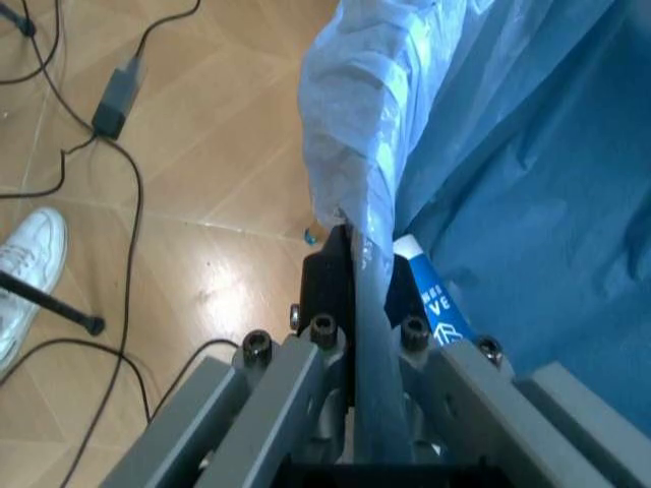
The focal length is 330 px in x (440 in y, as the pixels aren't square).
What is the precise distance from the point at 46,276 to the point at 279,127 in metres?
0.597

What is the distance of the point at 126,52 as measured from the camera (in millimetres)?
857

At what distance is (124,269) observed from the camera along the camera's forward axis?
0.768 meters

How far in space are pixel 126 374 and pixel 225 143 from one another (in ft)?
1.567

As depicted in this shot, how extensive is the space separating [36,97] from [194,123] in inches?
14.45

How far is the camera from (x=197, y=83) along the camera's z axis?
0.882 metres

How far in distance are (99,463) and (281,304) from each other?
0.460m

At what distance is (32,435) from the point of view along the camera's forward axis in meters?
0.678

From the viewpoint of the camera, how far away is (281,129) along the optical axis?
909 mm

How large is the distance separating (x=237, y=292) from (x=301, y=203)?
241 mm

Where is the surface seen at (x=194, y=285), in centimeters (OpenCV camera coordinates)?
(-31.2, 7.6, 79.5)

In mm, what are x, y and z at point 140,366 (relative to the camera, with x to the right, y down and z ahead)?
(-415, 210, 741)

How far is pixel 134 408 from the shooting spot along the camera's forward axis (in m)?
0.724

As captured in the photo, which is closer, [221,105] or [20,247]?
[20,247]

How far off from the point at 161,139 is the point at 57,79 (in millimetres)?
268

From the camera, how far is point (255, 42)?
93.8cm

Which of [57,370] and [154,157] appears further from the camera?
[154,157]

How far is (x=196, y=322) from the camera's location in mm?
781

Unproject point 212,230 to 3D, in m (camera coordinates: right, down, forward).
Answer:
(-0.280, -0.025, 0.826)

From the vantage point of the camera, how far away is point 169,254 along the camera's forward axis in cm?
79.4
